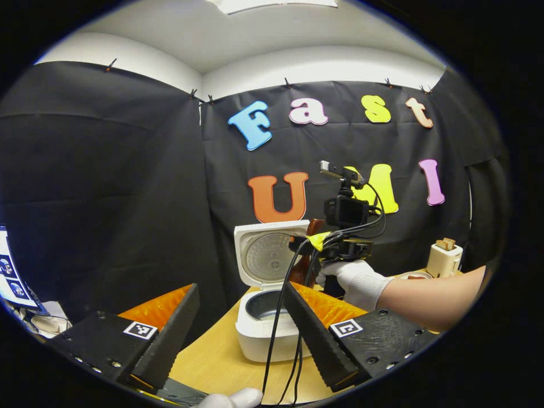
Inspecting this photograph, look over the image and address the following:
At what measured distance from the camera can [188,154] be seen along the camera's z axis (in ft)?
2.783

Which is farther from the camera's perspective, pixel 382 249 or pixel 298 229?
pixel 382 249

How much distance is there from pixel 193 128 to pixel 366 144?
97.1 centimetres

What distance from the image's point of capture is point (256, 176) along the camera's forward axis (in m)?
0.933

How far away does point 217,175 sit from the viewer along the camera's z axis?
952 millimetres

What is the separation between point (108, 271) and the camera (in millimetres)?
411

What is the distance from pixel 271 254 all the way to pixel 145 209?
541mm

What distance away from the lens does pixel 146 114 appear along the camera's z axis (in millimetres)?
578

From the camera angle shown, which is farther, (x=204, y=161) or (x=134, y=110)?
(x=204, y=161)

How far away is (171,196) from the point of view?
73.9 centimetres

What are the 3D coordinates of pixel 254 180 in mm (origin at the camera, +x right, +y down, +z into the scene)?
(-92, -140, 934)

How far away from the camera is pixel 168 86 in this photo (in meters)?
0.666

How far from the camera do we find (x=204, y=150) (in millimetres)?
959

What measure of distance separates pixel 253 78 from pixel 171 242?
5.254 feet

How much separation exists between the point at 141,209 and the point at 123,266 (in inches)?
10.95

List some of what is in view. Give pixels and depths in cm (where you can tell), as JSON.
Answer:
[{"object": "open rice cooker", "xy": [267, 326], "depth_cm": 30.1}, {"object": "lit screen", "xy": [0, 266]}, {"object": "cream toaster", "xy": [444, 258]}, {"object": "bench", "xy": [219, 357]}]

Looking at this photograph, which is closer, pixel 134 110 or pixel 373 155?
pixel 134 110

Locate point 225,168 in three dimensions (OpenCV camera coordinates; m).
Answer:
(-0.250, -0.223, 0.952)
